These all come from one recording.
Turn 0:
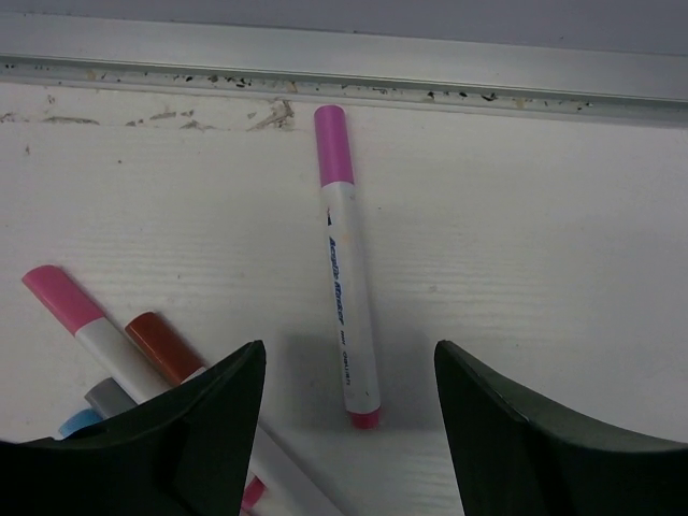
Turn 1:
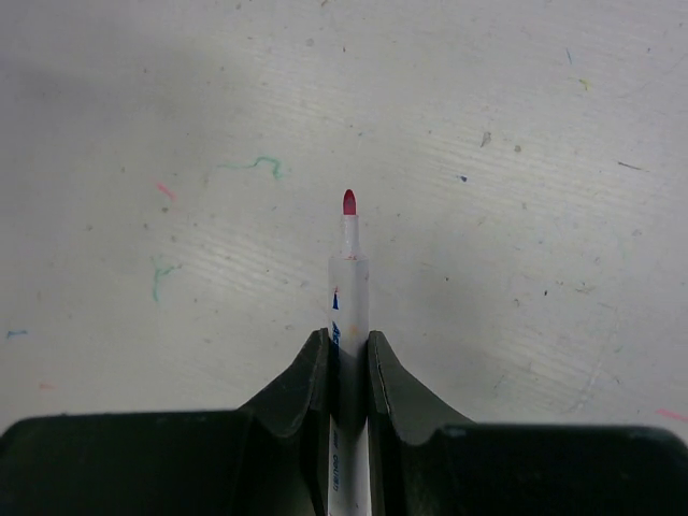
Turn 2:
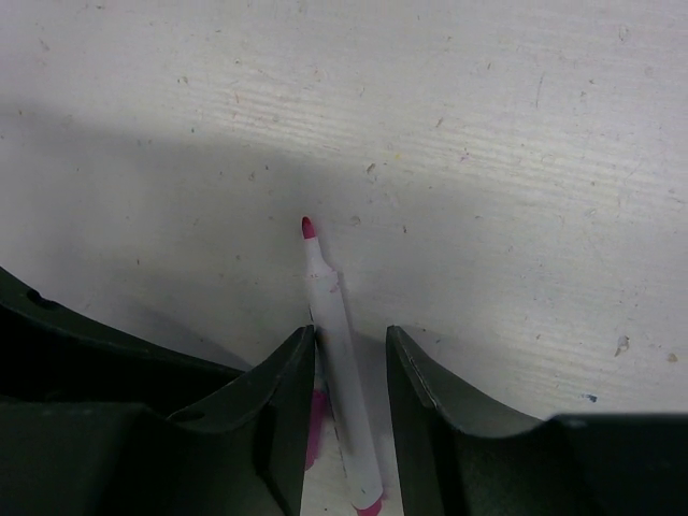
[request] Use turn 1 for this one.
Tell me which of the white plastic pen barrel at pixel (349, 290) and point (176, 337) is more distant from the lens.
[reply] point (176, 337)
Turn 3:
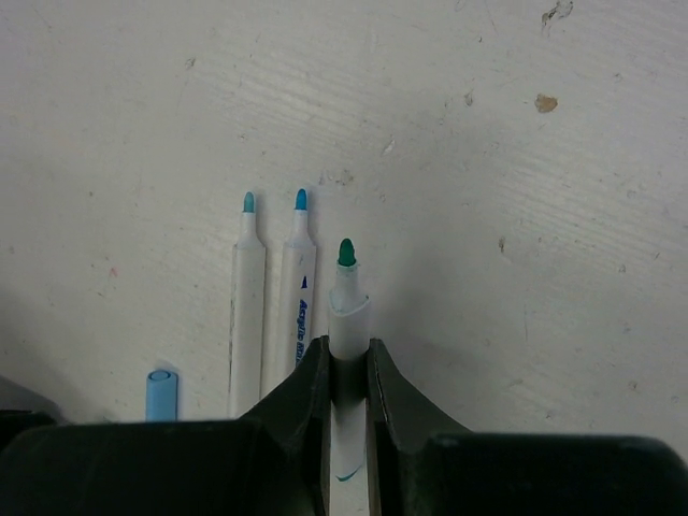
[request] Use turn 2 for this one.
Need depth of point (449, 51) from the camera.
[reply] 135 mm
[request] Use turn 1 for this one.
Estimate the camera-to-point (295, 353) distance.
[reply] 226 mm
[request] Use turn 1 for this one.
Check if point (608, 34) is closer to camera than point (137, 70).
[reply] yep
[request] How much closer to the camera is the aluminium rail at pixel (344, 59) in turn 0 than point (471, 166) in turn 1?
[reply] 27 mm
